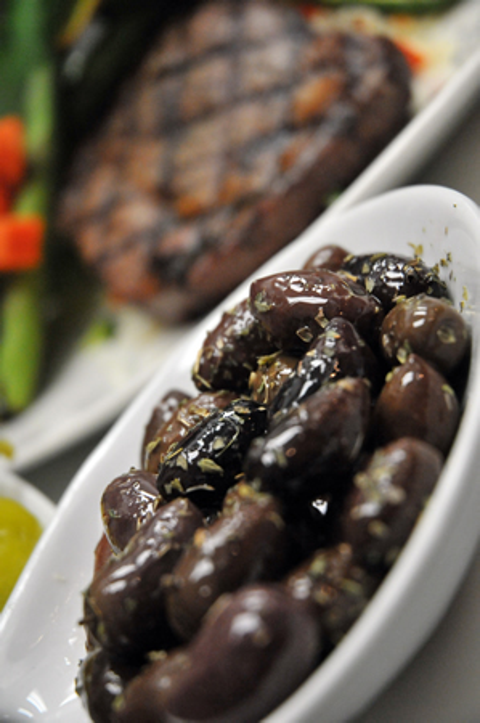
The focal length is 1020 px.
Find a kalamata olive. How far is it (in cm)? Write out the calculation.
Position in the image: (140, 584)
Edges: (108, 651), (182, 498)
Size in the image = √((182 − 108)² + (651 − 498)²) = 170 px
True size ≈ 2.4 cm
Depth = focal length × true size / size in the image = 1020 × 2.4 / 170 = 14.4 cm
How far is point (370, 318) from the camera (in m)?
0.165
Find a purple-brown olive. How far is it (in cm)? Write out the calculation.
Position in the image: (227, 558)
Edges: (169, 620), (276, 500)
Size in the image = √((276 − 169)² + (620 − 500)²) = 161 px
True size ≈ 2.2 cm
Depth = focal length × true size / size in the image = 1020 × 2.2 / 161 = 13.9 cm
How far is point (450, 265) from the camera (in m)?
0.169
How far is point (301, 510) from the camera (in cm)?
14.6
